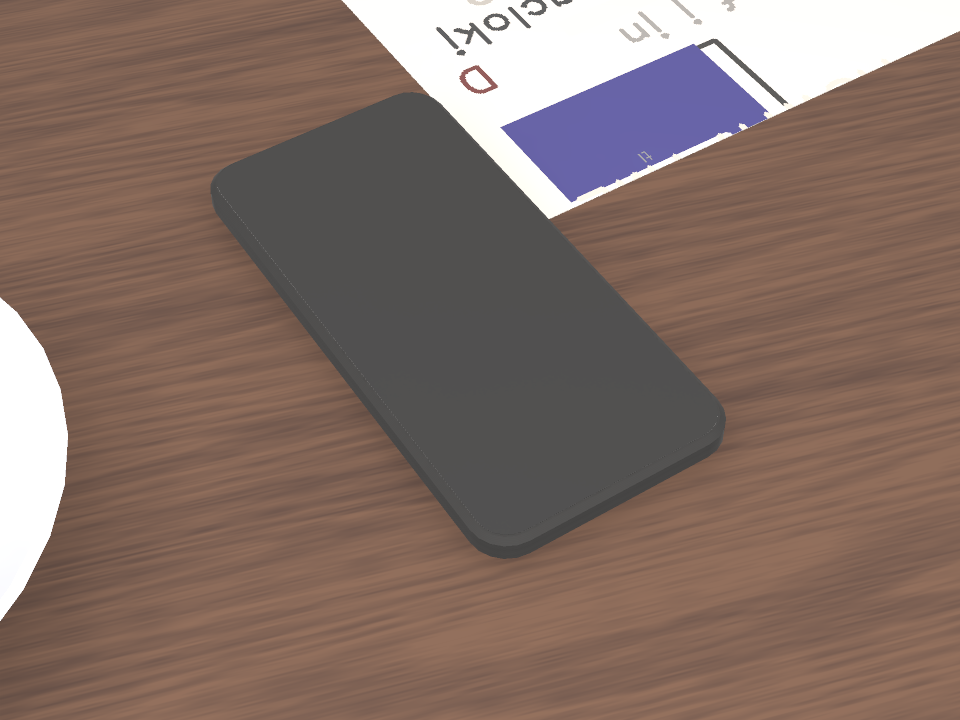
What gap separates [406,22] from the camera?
534 millimetres

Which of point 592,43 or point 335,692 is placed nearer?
point 335,692

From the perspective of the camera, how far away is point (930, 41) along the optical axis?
528 mm

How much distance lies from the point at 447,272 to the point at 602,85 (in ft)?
0.30

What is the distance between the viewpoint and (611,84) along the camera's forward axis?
0.52 metres

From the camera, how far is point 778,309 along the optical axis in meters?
0.46

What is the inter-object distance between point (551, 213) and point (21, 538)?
6.66 inches

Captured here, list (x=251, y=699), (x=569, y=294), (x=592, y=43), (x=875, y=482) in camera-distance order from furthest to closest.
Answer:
1. (x=592, y=43)
2. (x=569, y=294)
3. (x=875, y=482)
4. (x=251, y=699)

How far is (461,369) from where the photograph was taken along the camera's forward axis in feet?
1.43

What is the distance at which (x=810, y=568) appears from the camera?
0.41 metres

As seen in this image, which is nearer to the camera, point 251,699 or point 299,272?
point 251,699

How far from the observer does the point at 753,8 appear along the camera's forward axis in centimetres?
53.8

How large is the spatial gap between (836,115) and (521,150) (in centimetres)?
9.0

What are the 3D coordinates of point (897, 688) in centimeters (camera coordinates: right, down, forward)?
(9.0, 7.1, 38.9)

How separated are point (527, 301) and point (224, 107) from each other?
0.385 feet

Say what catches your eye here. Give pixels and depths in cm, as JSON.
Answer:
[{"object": "phone", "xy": [467, 323], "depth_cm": 44.7}]

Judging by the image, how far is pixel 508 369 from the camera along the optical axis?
437 millimetres

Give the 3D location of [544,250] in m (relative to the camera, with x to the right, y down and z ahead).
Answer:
(0.016, -0.028, 0.463)
